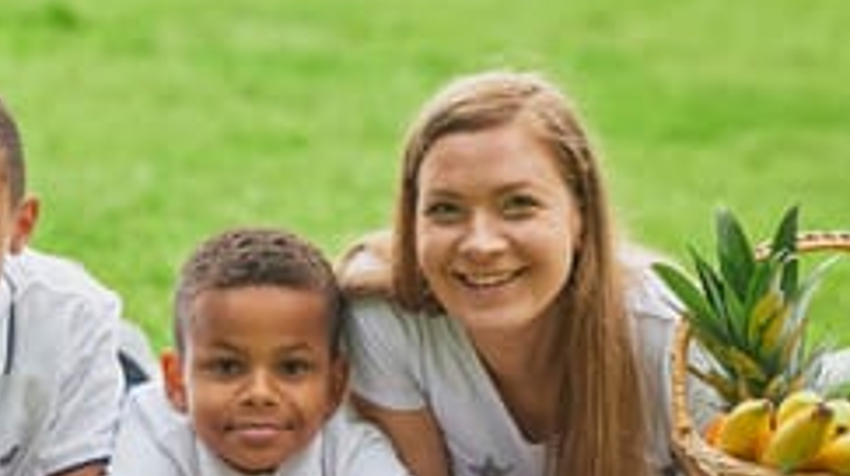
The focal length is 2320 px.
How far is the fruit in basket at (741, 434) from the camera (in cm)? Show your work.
Edges: (707, 431), (771, 431)
True size ≈ 15.3 cm
Size in the image = 771 − 707 = 64 px
Distance from the camera = focal length × true size ÷ size in the image = 2320 × 15.3 ÷ 64 = 554.6 cm
